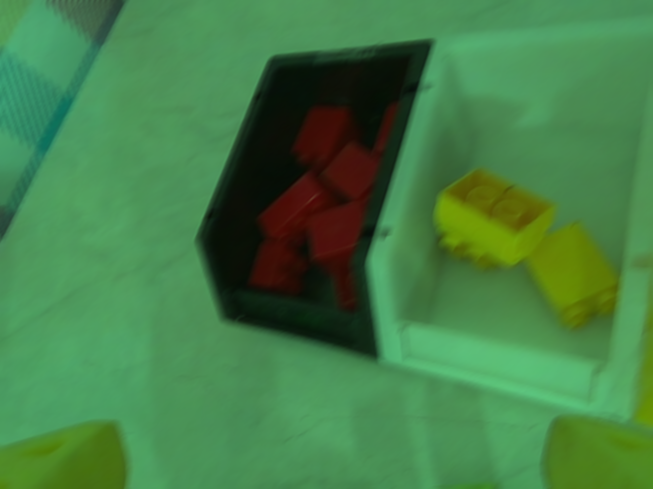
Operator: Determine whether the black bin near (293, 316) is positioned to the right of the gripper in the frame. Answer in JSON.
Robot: {"result": false}
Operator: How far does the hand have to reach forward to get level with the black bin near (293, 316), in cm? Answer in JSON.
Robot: {"result_cm": 19.7}
